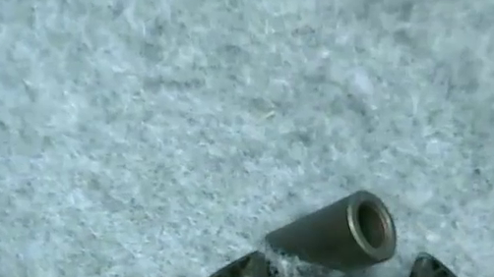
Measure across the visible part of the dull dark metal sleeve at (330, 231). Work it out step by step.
True span ≈ 1.7 cm
Edge pixels: (320, 209), (347, 269)
Apparent span = √((347 - 320)² + (269 - 209)²) = 66 px
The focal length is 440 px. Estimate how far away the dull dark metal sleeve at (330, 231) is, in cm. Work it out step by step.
Distance = focal length · true span / apparent span = 440 · 1.7 / 66 = 11.3 cm
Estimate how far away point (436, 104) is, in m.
0.114
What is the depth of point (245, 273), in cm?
11.1
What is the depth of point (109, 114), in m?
0.133
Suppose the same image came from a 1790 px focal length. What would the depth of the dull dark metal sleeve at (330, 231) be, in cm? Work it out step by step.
Distance = focal length · true span / apparent span = 1790 · 1.7 / 66 = 46.1 cm
